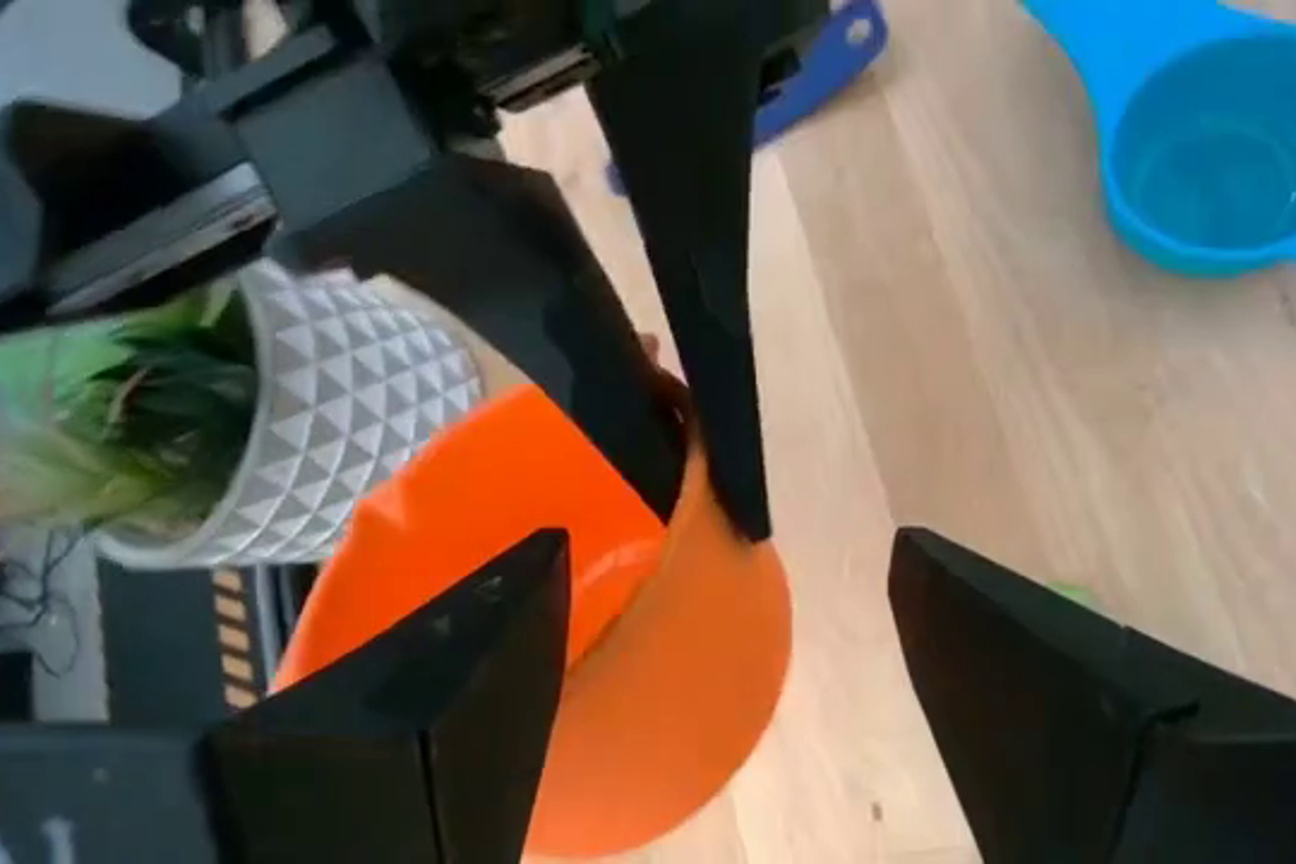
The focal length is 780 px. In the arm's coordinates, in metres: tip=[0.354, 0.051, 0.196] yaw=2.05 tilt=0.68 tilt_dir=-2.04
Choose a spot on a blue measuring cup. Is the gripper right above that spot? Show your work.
Blue measuring cup: pixel (1244, 99)
Going straight down, the gripper lands at: (924, 581)
Offset right in the picture ~ 0.111 m
Offset up in the picture ~ 0.151 m
Picture right, in the arm's axes = (cos(yaw), sin(yaw)) = (cos(2.05), sin(2.05)) = (-0.461, 0.887)
Picture up, in the arm's axes = (-sin(yaw), cos(yaw)) = (-0.887, -0.461)
Move = offset right * picture right + offset up * picture up = 0.111 * (-0.461, 0.887) + 0.151 * (-0.887, -0.461) = (-0.185, 0.029) m
Target = tip + move = (0.354, 0.051) + (-0.185, 0.029) = (0.169, 0.080) m
Distance to move = sqrt((-0.185)**2 + 0.029**2) = 0.187 m
Lined up (within 0.02 m)? 0.187 >= 0.02, so no
